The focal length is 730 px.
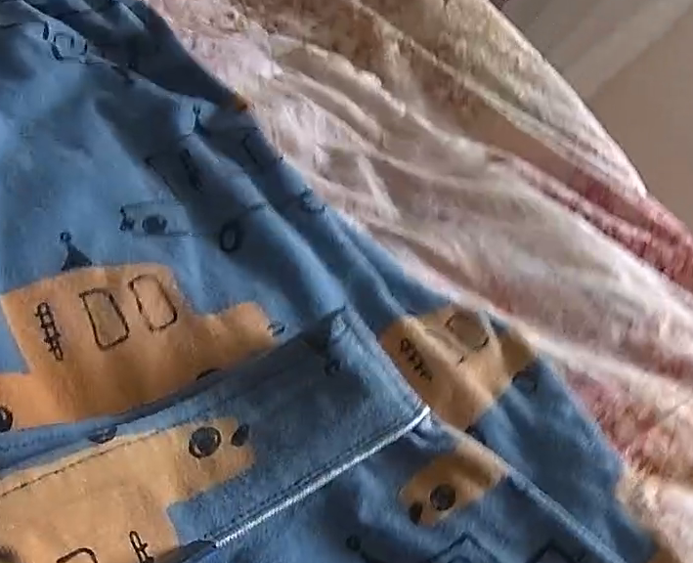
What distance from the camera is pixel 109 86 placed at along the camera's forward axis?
0.846 feet

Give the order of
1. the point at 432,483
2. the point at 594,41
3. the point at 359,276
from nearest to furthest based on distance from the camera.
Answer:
the point at 432,483 < the point at 359,276 < the point at 594,41

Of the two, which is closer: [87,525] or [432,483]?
[87,525]

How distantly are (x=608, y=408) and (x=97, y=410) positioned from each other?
0.667 feet

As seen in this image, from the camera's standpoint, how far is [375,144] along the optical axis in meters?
0.383

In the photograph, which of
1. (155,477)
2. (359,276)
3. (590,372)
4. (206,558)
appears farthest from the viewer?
(590,372)

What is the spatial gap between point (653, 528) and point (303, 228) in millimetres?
159

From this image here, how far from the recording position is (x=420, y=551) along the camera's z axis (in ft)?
0.577

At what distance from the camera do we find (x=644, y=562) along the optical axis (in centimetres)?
21.1

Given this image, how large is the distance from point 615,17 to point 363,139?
1503 millimetres

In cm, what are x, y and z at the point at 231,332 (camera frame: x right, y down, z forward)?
(-3.3, 1.4, 20.7)

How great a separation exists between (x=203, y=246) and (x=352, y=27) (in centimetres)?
28.3

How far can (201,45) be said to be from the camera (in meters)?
0.352

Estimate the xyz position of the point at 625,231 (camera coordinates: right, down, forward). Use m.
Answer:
(0.168, -0.033, 0.423)

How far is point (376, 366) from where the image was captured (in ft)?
0.658

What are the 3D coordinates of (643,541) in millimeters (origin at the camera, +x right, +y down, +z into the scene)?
(96, 84, 215)

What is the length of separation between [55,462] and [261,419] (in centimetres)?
5.8

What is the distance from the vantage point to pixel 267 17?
44.5 cm

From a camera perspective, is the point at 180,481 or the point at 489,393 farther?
the point at 489,393

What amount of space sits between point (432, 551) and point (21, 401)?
0.108 metres

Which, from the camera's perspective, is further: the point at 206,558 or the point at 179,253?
the point at 179,253

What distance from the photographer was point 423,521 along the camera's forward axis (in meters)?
0.184

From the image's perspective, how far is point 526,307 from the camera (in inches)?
12.87
